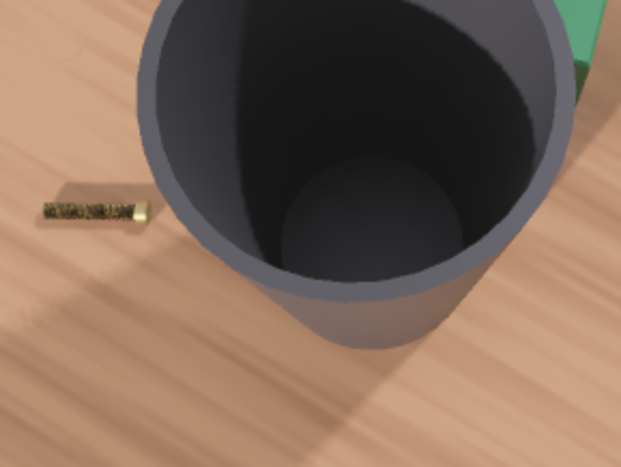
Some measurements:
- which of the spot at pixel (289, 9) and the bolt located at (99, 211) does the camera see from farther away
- the bolt located at (99, 211)
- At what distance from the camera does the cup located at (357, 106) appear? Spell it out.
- eleven inches
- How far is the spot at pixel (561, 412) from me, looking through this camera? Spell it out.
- twelve inches
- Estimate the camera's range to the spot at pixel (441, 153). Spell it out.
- twelve inches
